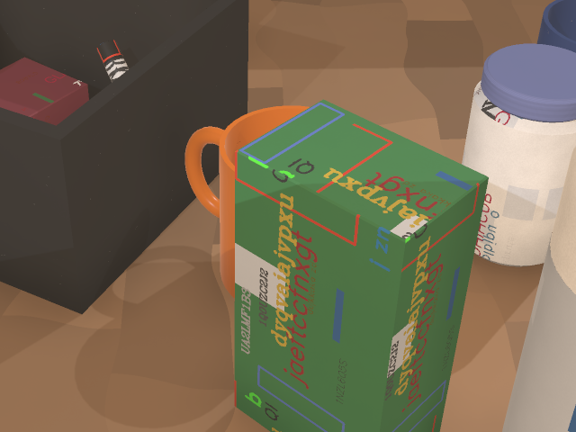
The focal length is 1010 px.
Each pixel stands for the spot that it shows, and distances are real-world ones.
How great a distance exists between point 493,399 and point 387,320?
15.4 centimetres

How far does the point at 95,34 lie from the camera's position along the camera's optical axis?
2.342 feet

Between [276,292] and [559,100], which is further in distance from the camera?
[559,100]

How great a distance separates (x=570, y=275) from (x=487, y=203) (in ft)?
0.75

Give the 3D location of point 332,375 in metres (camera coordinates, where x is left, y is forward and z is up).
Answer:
(-0.020, 0.453, -0.072)

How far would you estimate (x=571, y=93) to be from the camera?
0.55 m

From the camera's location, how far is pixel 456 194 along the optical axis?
40.6 cm

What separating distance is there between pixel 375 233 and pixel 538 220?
23.3 centimetres

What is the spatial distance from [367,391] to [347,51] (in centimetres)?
44.7

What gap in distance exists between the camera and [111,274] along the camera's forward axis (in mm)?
594

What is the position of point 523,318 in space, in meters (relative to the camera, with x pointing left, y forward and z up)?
(-0.137, 0.587, -0.059)

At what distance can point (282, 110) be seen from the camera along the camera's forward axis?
58.8 centimetres

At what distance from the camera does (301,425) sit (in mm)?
489

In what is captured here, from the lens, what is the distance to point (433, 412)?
1.623 feet

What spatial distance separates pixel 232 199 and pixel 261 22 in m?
0.36

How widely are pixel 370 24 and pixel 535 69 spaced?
319 millimetres

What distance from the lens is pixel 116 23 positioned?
0.70 metres

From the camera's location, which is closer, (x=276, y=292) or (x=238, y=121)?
(x=276, y=292)

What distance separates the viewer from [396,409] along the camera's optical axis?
45.3 cm

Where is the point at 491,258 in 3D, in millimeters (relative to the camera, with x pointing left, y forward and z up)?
(-124, 617, -26)
